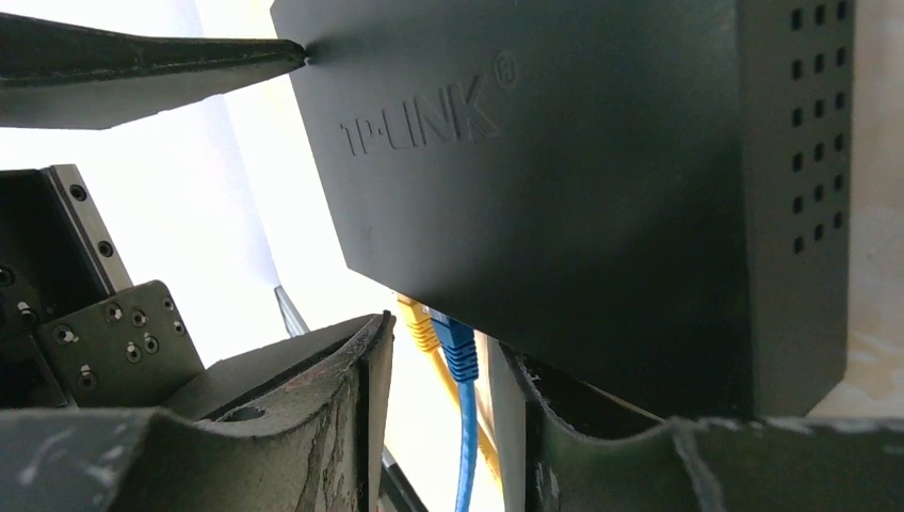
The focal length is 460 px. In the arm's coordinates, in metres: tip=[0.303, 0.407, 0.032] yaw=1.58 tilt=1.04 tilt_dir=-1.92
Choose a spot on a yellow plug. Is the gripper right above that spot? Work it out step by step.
Yellow plug: at (418, 320)
Where the gripper would land: (440, 322)
Offset right in the picture ≈ -0.018 m
Offset up in the picture ≈ -0.013 m
Picture right, in the arm's axes = (cos(yaw), sin(yaw)) = (cos(1.58), sin(1.58)) = (-0.009, 1.000)
Picture up, in the arm's axes = (-sin(yaw), cos(yaw)) = (-1.000, -0.009)
Move = offset right × picture right + offset up × picture up = -0.018 × (-0.009, 1.000) + (-0.013) × (-1.000, -0.009) = (0.013, -0.018) m
New position = tip + move = (0.303, 0.407) + (0.013, -0.018) = (0.316, 0.389) m
Distance to move = √(0.013² + (-0.018)²) = 0.022 m
Lined up (within 0.02 m)? 0.022 ≥ 0.02, so no
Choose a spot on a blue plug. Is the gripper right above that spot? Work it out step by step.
Blue plug: at (457, 347)
Where the gripper would land: (440, 322)
Offset right in the picture ≈ 0.008 m
Offset up in the picture ≈ -0.005 m
Picture right, in the arm's axes = (cos(yaw), sin(yaw)) = (cos(1.58), sin(1.58)) = (-0.009, 1.000)
Picture up, in the arm's axes = (-sin(yaw), cos(yaw)) = (-1.000, -0.009)
Move = offset right × picture right + offset up × picture up = 0.008 × (-0.009, 1.000) + (-0.005) × (-1.000, -0.009) = (0.005, 0.008) m
New position = tip + move = (0.303, 0.407) + (0.005, 0.008) = (0.308, 0.415) m
Distance to move = √(0.005² + 0.008²) = 0.009 m
Lined up (within 0.02 m)? 0.009 < 0.02, so yes
